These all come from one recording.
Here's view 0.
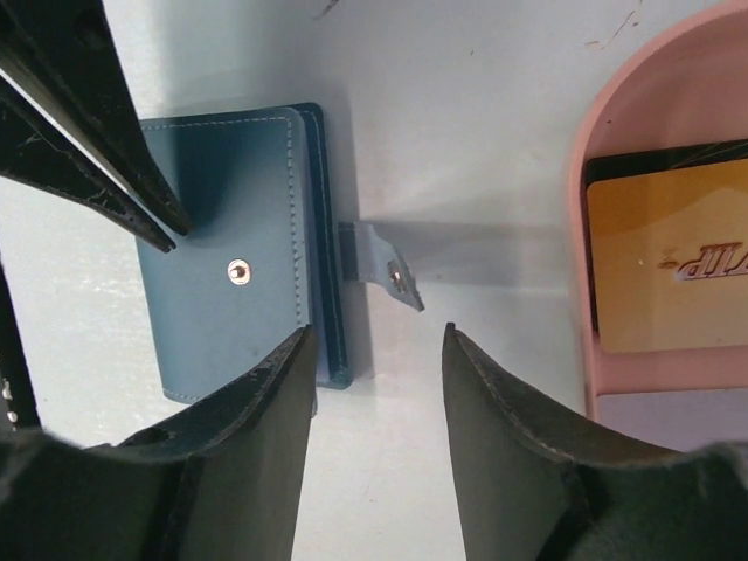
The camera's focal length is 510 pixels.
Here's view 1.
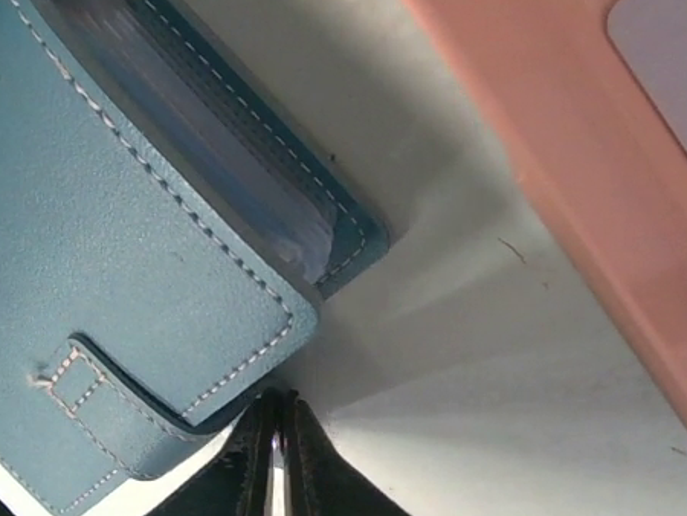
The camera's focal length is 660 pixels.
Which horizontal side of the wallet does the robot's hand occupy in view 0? right
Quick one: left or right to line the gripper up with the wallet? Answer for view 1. left
